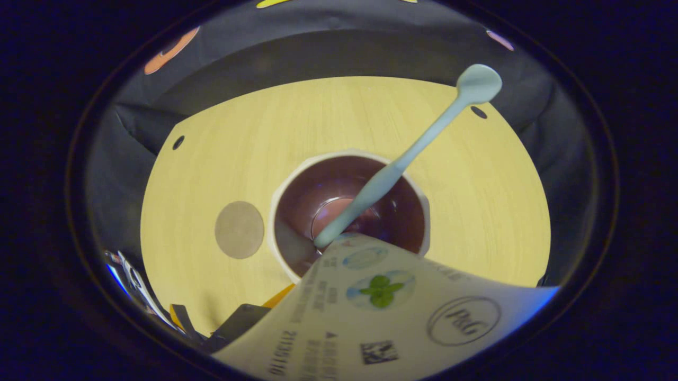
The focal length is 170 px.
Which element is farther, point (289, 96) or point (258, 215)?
point (289, 96)

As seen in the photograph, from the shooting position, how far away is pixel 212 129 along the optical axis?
302mm

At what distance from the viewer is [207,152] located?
275 mm

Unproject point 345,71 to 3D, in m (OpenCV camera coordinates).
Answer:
(0.011, -0.376, 0.334)

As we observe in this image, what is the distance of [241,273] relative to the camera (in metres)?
0.20

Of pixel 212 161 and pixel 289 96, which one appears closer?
pixel 212 161

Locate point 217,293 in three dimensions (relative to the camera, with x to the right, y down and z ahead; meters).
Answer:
(-0.212, 0.192, 0.180)

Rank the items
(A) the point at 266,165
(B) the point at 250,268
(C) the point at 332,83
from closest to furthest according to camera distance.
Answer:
(B) the point at 250,268 → (A) the point at 266,165 → (C) the point at 332,83

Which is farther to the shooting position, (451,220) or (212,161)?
(212,161)

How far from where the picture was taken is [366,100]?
29.6cm

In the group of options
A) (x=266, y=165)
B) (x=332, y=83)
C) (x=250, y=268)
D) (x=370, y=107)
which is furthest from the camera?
(x=332, y=83)

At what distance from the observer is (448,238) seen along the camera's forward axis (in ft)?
0.66

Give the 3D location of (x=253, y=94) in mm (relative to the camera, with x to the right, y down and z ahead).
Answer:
(-239, -311, 337)

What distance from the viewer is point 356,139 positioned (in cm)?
25.8

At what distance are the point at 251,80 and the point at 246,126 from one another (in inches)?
7.72

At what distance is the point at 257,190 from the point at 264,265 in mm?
130

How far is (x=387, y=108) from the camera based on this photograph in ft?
0.94

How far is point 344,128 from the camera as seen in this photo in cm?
26.7

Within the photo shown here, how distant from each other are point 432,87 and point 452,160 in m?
0.28

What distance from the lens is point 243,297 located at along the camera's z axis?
183mm

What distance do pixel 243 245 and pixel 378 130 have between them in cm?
30.2

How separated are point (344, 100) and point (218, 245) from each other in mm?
388

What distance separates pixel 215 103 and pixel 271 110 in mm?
292
